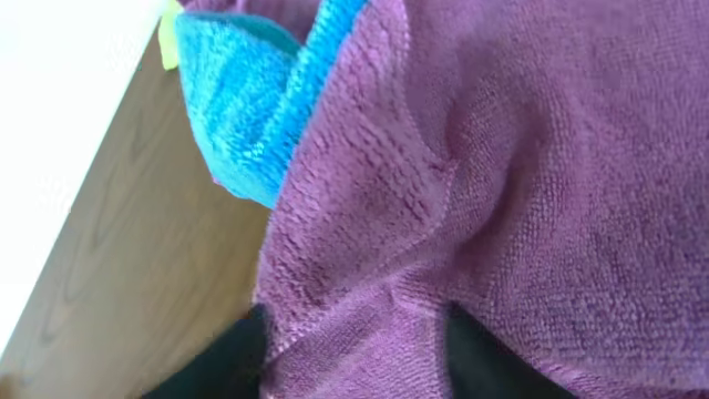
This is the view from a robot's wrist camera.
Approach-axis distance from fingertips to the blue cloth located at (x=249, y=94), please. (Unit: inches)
2.7
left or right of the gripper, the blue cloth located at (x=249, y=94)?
left
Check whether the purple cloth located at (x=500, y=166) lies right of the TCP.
Yep.
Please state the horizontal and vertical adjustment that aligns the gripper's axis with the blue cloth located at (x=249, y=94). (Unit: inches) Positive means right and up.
[-1.5, 2.0]
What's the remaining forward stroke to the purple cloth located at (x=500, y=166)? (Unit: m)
0.036
